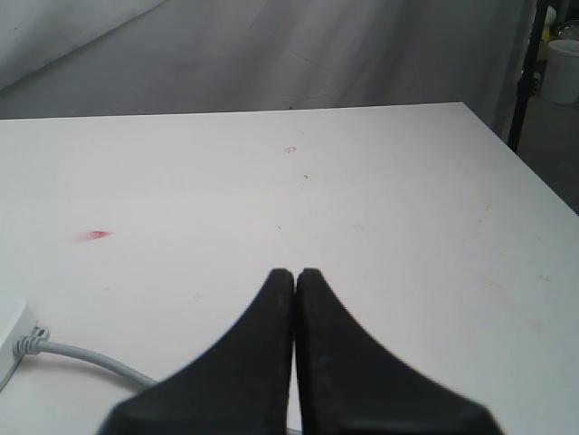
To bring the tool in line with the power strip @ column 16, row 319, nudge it left.
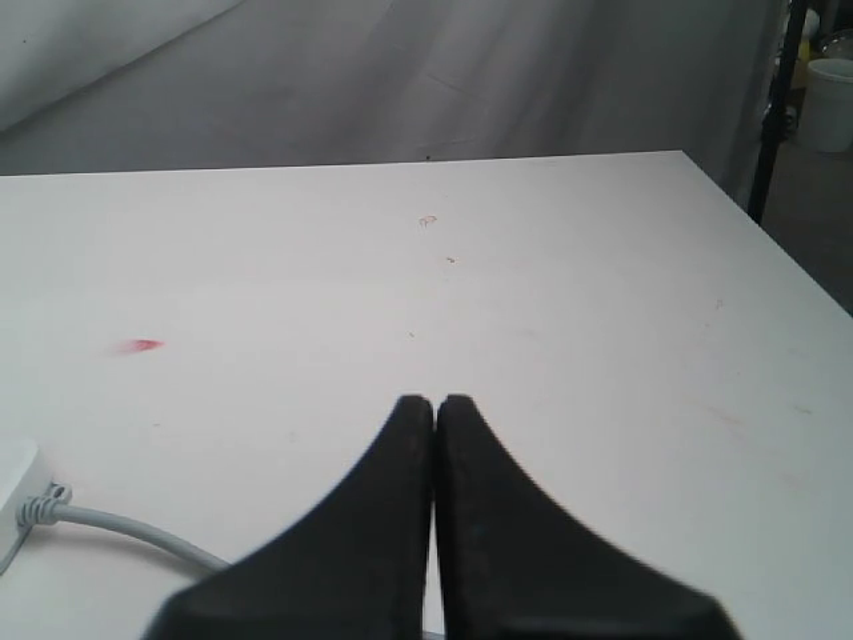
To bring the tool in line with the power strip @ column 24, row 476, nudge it left.
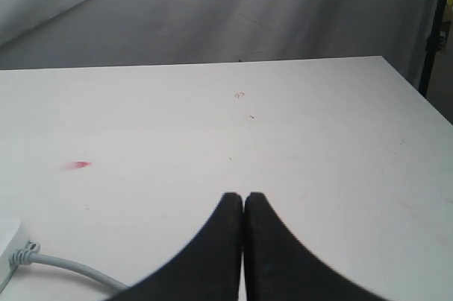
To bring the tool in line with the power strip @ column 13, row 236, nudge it left.
